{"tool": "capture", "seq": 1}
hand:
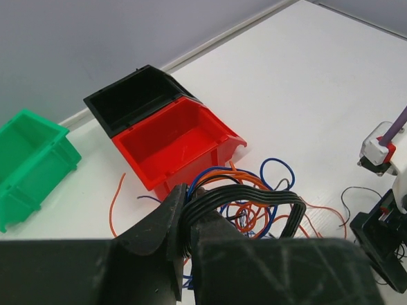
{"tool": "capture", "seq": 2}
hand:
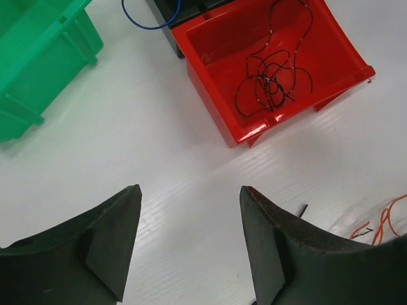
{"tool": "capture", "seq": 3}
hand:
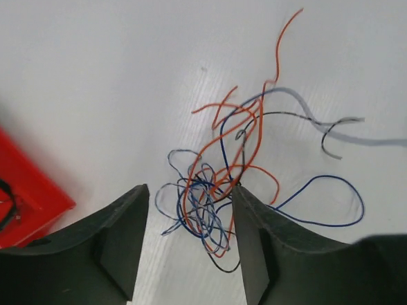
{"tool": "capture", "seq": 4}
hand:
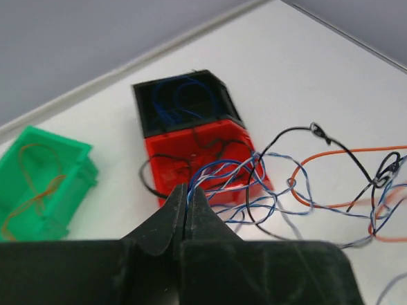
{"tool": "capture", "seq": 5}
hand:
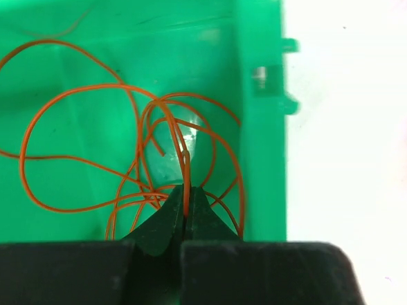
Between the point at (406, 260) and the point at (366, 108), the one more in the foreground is the point at (366, 108).
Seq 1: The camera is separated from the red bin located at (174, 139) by 50.2 centimeters.
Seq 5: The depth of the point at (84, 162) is 17.8 centimeters.
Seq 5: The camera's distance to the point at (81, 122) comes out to 17.2 centimeters.
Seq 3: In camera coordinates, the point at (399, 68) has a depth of 27.1 centimeters.
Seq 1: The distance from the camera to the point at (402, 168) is 23.7 centimeters.
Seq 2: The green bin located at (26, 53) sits 23.3 centimeters from the camera.
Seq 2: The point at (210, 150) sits 30.0 centimeters from the camera.
